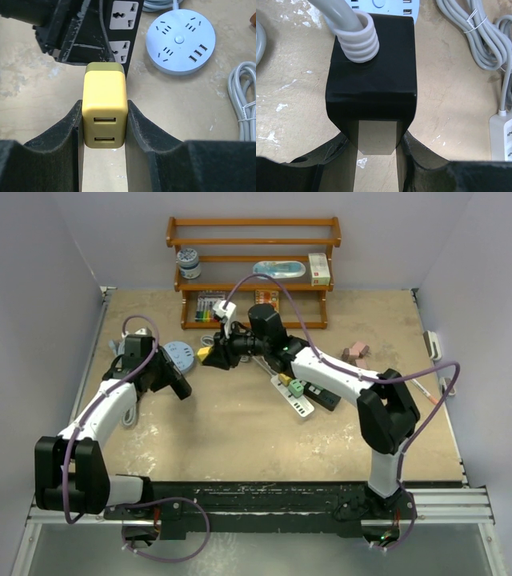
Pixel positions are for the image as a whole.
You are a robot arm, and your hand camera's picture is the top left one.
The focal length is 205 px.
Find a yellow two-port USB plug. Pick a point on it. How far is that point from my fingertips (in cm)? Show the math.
Where the fingertips would meet: at (105, 103), depth ≈ 15.0 cm
Yellow two-port USB plug: at (105, 103), depth ≈ 11.0 cm
Ahead = object depth - fingertip depth = 11.0 - 15.0 = -4.0 cm
Right of the fingertips ≈ 0.0 cm
Down from the fingertips ≈ -0.4 cm
Total distance = sqrt(ahead^2 + right^2 + down^2) = sqrt((-4.0)^2 + 0.0^2 + (-0.4)^2) = 4.0 cm
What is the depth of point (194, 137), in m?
0.308
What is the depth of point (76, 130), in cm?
9.0
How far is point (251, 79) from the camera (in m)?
0.293
